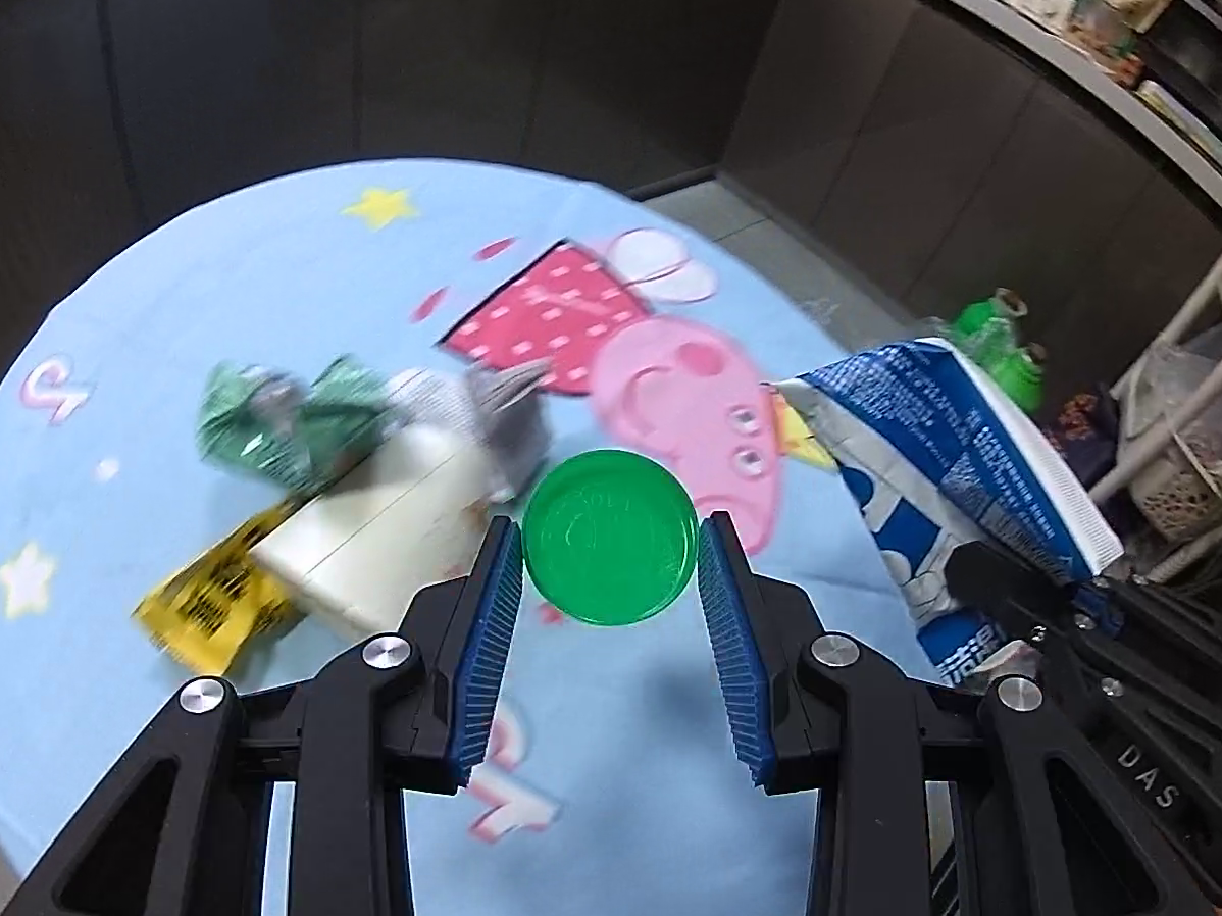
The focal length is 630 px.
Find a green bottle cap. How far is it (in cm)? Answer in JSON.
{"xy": [608, 526], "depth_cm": 12.9}
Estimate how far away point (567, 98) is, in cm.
107.7
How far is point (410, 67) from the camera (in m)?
0.798
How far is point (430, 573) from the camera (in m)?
0.212
